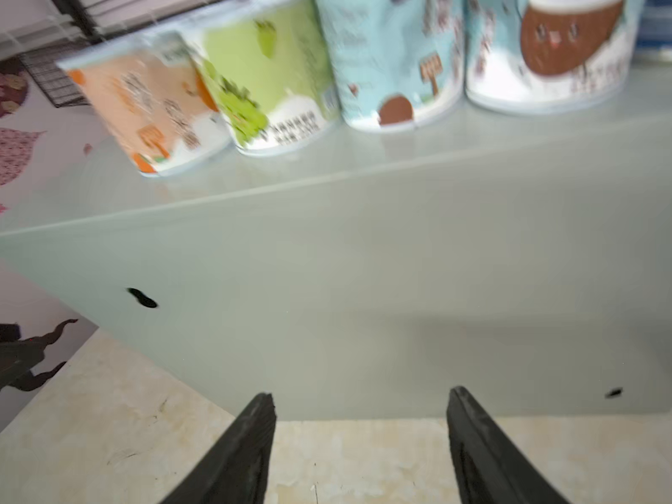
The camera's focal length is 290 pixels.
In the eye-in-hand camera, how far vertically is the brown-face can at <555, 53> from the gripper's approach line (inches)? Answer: up 3.9 in
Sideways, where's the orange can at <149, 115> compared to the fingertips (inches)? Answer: left 4.5 in
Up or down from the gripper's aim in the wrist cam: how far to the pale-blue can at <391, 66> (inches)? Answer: up 3.8 in
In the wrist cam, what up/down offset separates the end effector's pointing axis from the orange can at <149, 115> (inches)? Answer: up 2.9 in
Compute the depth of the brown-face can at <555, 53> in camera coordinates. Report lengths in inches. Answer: 4.7 in
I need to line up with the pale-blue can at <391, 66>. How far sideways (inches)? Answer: right 0.7 in
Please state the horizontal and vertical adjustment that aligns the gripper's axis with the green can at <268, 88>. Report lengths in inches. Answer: left 1.7 in; up 3.4 in
